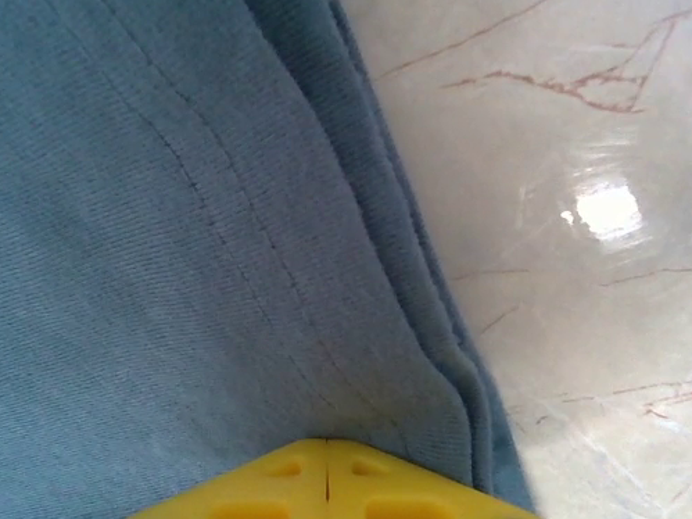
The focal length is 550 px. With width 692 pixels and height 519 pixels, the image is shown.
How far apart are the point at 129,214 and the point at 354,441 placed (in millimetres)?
49

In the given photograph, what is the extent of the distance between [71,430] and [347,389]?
51mm

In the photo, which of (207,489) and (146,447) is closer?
(207,489)

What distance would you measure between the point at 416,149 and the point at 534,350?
1.40 inches

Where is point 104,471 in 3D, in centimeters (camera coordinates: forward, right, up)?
(9.6, -4.4, -3.8)

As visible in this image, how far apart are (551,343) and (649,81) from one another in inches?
1.46

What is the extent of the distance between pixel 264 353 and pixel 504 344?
0.035 metres

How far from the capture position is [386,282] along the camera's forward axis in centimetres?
7.2

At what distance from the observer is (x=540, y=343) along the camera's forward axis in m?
0.080

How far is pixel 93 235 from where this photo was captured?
0.239 ft

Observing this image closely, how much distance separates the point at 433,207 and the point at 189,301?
0.036 metres

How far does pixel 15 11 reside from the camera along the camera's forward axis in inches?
2.40

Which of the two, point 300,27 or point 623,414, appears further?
point 623,414

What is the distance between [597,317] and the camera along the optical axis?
78 millimetres

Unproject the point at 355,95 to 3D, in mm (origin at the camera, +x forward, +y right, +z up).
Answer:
(63, 1, 19)

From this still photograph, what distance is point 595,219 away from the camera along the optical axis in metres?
0.071

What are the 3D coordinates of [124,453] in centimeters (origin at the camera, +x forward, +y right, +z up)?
(9.3, -3.9, -3.4)

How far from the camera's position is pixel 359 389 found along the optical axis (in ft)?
0.260

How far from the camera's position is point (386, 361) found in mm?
77

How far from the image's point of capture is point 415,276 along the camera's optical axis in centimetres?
7.2

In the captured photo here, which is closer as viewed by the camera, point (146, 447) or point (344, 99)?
point (344, 99)
